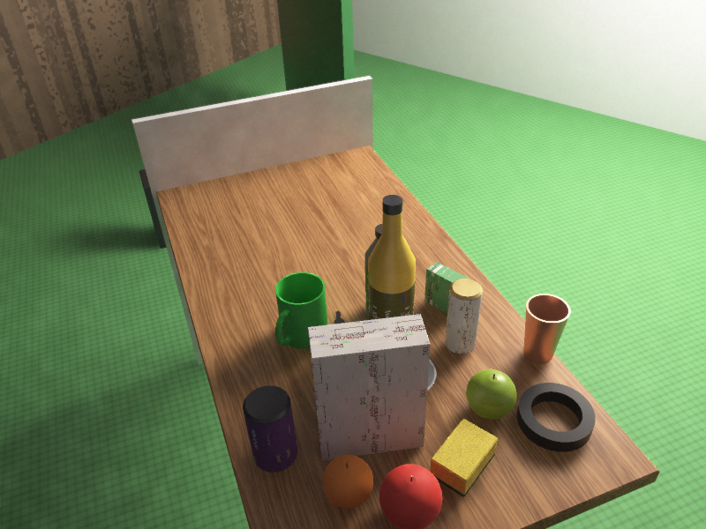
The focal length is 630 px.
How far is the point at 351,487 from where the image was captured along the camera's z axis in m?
0.831

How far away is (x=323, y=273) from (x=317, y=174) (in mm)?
398

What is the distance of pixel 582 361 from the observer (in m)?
1.885

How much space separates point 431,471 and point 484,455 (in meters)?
0.077

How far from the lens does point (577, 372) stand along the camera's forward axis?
6.080 feet

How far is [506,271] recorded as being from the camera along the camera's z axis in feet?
7.301

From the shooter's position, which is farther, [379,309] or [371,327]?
[379,309]

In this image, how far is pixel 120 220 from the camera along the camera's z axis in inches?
100.55

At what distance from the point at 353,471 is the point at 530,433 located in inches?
11.17

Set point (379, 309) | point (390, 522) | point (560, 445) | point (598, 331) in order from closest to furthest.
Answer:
point (390, 522)
point (560, 445)
point (379, 309)
point (598, 331)

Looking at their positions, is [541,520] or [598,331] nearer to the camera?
[541,520]

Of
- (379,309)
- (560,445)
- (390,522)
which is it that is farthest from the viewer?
(379,309)

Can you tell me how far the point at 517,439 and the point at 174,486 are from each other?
1006mm

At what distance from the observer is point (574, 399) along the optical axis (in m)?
0.973

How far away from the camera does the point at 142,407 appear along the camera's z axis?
1.800 m

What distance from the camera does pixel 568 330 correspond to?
1991 mm

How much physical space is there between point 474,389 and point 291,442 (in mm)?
285

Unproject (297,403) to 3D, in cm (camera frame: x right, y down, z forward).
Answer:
(-8.9, 22.5, 101.4)

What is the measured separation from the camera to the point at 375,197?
1489 mm

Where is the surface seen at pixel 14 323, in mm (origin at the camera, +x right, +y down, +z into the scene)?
(-1132, 196, 2095)

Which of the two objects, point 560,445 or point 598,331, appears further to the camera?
point 598,331

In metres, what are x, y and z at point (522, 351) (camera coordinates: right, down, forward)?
(0.295, 0.151, 1.088)

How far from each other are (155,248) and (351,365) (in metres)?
1.771
